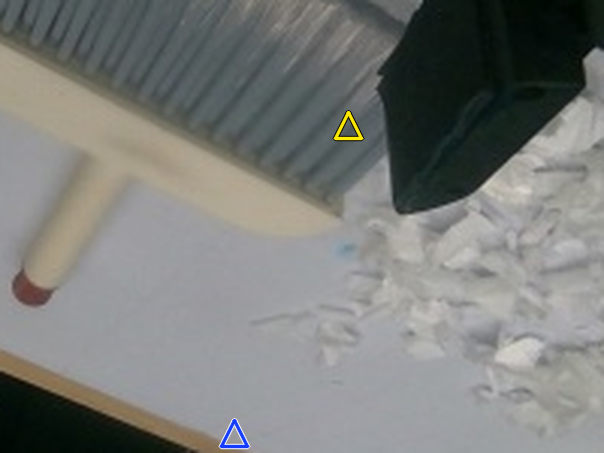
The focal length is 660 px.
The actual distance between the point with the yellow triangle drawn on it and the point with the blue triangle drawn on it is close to 34.4 centimeters.
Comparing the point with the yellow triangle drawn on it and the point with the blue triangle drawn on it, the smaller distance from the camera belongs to the point with the yellow triangle drawn on it.
